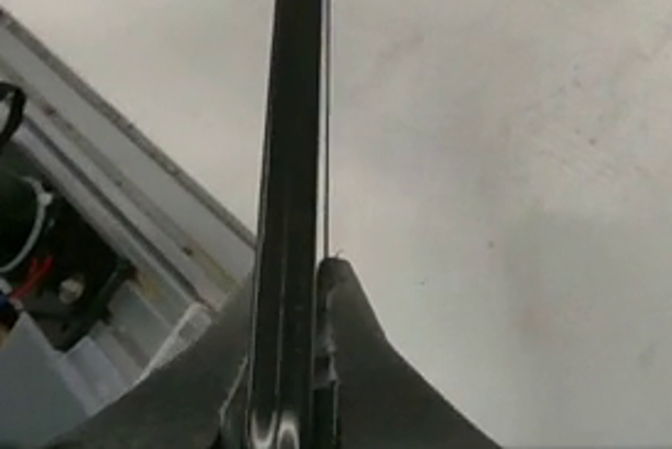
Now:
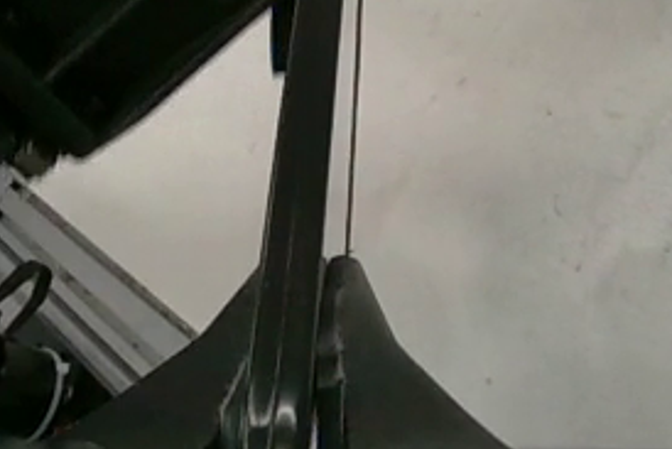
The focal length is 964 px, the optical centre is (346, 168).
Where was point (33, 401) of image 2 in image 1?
[14, 227]
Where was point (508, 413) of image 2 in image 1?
[508, 281]
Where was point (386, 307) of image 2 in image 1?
[387, 165]
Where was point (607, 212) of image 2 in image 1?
[628, 88]
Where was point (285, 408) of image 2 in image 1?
on the gripper
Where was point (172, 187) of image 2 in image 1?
[166, 26]
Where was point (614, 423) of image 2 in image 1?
[615, 295]
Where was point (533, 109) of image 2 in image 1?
out of view
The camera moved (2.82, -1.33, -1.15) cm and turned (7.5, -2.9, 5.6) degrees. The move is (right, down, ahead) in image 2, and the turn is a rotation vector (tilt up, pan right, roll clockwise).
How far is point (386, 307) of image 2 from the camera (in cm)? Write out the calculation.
In image 1: (387, 165)
Lens distortion: small
With the camera's turn undone = (387, 165) rotated by (-7.5, 2.9, -5.6) degrees = (442, 285)
Disparity in x = 442 - 386 = 56 px
Pixels from centre = 442 - 346 = 96 px
Depth = (focal length × move right - pixels from centre × move ahead) / disparity = (964 × 2.82 - 96 × (-1.15)) / 56 = (2718.48 - (-110.4)) / 56 = 2828.88 / 56 = 50.5 cm
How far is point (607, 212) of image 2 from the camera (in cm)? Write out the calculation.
In image 1: (628, 88)
Lens distortion: small
With the camera's turn undone = (628, 88) rotated by (-7.5, 2.9, -5.6) degrees = (677, 184)
Disparity in x = 677 - 607 = 70 px
Pixels from centre = 677 - 346 = 331 px
Depth = (focal length × move right - pixels from centre × move ahead) / disparity = (964 × 2.82 - 331 × (-1.15)) / 70 = (2718.48 - (-380.65)) / 70 = 3099.13 / 70 = 44.3 cm
